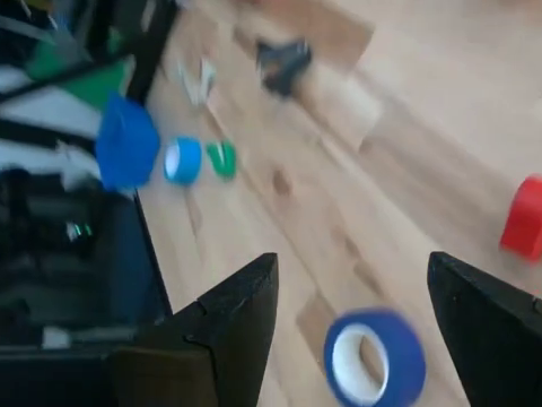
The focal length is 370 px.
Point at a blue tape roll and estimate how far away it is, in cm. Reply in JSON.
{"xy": [376, 326], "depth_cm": 22.0}
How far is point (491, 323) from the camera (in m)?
0.07
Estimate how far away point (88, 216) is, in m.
0.79
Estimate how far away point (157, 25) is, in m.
0.60
